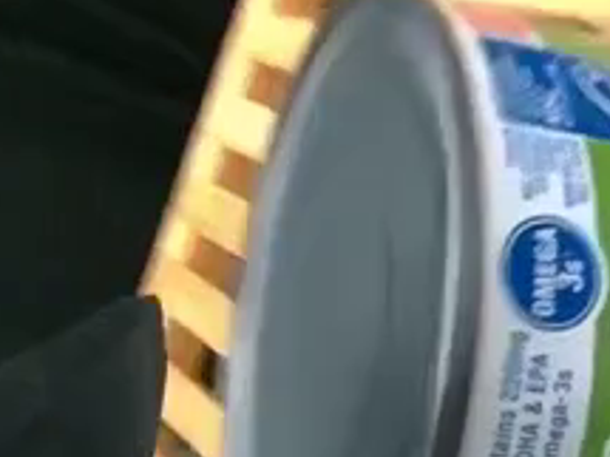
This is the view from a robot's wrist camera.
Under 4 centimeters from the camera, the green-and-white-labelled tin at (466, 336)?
Nope.
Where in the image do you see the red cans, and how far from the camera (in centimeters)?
Red cans not visible.
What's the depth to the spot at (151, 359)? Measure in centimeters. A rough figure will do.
10
